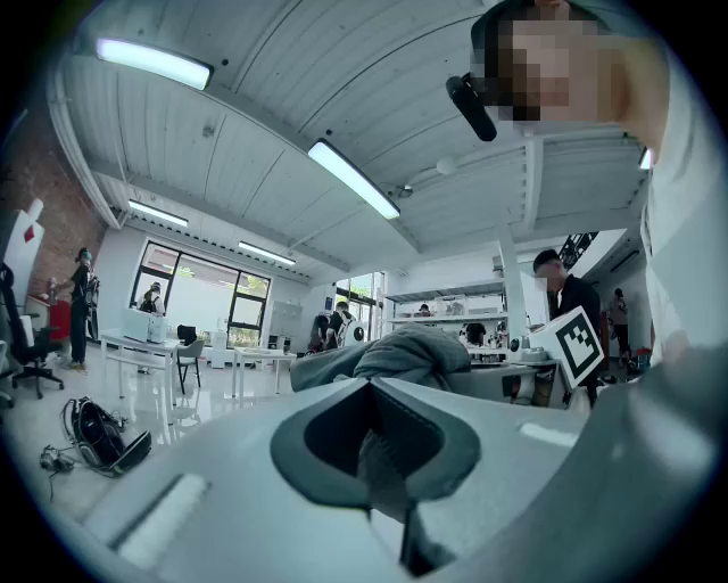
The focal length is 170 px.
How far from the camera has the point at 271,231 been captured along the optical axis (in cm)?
287.9

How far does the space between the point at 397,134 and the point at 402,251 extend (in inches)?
93.37

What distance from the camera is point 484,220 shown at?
7.254ft

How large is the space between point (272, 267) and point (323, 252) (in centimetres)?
197.2

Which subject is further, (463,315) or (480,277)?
(480,277)

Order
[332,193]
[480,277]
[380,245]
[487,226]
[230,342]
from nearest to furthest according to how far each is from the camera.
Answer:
[332,193] < [487,226] < [380,245] < [230,342] < [480,277]

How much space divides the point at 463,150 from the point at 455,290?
1.780 m

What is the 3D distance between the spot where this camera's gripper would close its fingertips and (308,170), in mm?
2267

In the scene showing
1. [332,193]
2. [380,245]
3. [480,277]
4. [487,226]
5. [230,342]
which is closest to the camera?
[332,193]

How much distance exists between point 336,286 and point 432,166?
4.459m

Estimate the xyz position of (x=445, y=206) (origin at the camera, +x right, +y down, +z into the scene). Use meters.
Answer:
(1.097, -1.192, 2.102)

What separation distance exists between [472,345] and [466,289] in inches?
31.35

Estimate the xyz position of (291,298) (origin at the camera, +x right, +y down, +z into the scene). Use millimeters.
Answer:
(-2138, 172, 4741)

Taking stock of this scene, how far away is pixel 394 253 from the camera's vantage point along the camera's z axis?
3629 mm

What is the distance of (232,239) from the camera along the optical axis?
128.62 inches

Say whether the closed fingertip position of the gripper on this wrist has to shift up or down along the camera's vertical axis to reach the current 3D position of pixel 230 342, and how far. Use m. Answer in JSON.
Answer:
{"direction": "down", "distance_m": 1.260}

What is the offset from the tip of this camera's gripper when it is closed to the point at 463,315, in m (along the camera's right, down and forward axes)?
(1.272, 0.248, 1.954)

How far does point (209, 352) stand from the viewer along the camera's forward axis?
295.7 centimetres

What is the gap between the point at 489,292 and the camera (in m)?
2.224

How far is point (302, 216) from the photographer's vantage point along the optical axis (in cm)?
256.3

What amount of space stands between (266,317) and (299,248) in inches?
98.30

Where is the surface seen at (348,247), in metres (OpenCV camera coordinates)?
(-0.357, -0.951, 3.518)

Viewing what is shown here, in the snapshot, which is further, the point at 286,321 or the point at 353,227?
the point at 286,321

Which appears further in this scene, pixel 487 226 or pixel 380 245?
pixel 380 245

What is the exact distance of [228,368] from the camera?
3229mm

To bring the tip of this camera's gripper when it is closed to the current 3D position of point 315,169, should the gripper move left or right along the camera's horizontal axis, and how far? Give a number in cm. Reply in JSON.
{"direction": "left", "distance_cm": 57.2}

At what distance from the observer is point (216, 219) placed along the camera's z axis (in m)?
2.182
